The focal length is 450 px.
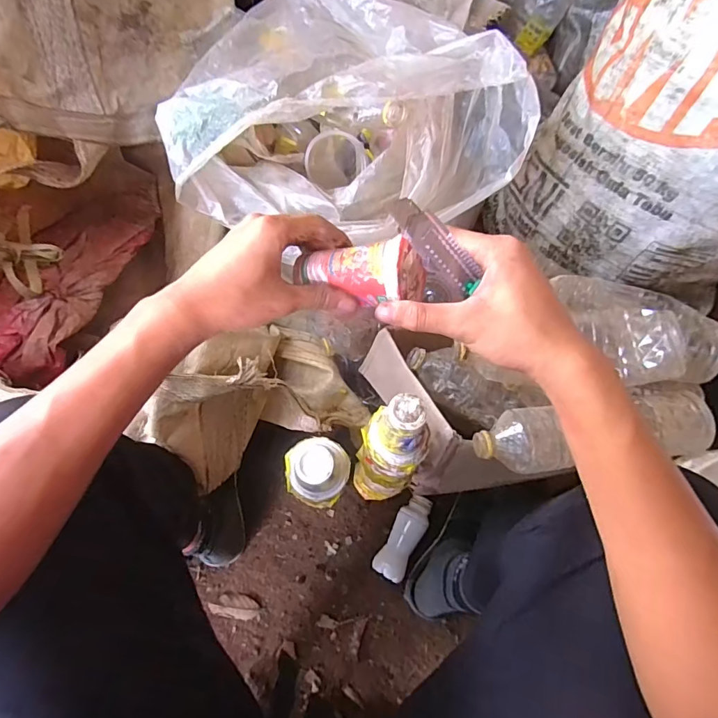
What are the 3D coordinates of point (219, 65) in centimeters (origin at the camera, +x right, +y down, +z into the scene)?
(-20.0, -42.0, 62.5)

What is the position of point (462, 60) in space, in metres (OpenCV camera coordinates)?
(0.121, -0.353, 0.532)

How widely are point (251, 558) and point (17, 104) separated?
2.567ft

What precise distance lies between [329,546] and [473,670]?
0.417m

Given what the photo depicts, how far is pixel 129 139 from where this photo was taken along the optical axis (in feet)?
2.424

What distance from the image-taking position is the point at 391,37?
0.558m

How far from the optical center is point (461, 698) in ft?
1.310

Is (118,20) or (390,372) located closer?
(390,372)

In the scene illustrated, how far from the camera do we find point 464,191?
58.6 cm

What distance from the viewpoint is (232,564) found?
0.773 m

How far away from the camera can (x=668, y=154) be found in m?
0.595

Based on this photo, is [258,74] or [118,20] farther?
[118,20]

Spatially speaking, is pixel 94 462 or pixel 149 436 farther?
pixel 149 436

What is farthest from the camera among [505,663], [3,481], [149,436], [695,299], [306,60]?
[695,299]

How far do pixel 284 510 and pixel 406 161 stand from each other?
598mm

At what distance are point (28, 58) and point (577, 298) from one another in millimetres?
860

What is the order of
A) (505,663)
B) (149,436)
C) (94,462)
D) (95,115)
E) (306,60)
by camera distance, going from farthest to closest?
(95,115)
(149,436)
(306,60)
(505,663)
(94,462)

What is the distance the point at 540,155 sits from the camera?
28.22 inches

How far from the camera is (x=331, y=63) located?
21.57 inches

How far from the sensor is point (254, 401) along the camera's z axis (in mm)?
679

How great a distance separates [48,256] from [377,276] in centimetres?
56.1

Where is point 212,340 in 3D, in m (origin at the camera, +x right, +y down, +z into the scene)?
(-0.217, -0.027, 0.652)

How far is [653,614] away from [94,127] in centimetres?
89.6
